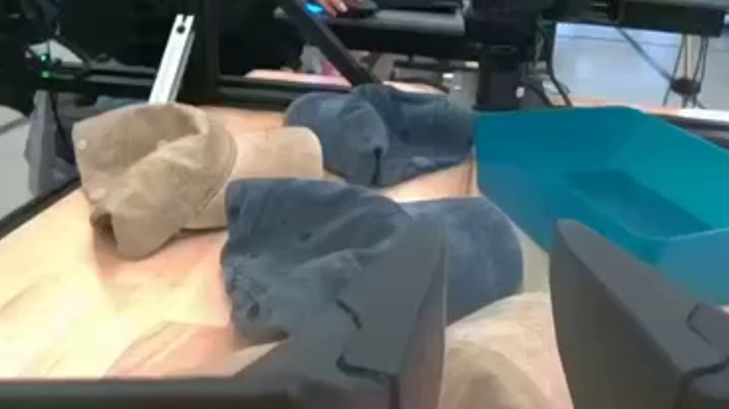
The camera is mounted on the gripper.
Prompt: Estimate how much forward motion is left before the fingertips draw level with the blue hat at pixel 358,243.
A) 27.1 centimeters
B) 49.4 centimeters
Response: A)

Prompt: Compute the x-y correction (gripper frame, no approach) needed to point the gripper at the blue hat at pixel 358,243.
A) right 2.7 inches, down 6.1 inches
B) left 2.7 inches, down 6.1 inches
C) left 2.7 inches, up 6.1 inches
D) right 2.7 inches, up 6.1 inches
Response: B)

